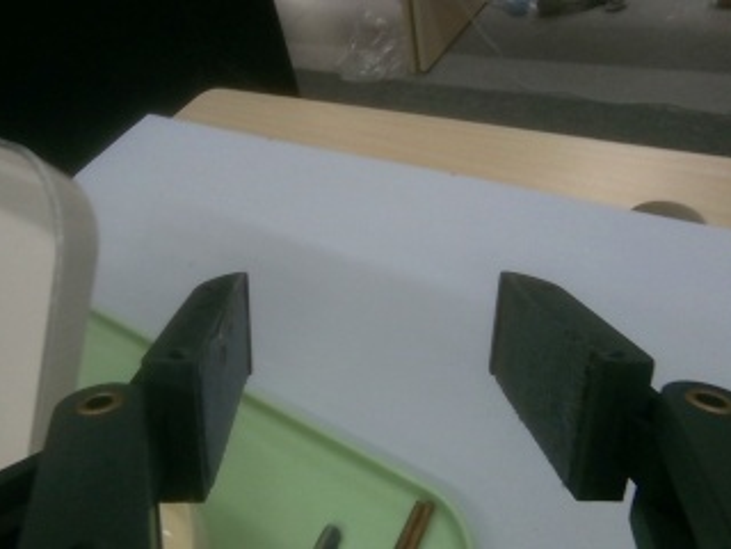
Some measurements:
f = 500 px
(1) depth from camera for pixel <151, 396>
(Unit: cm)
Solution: Estimated at 6.8 cm.
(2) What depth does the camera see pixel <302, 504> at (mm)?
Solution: The depth is 255 mm.
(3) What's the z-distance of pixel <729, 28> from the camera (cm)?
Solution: Approximately 123.0 cm.
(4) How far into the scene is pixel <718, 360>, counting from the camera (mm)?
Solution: Its depth is about 266 mm.
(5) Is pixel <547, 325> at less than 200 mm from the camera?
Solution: yes
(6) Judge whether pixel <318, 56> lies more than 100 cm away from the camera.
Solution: yes
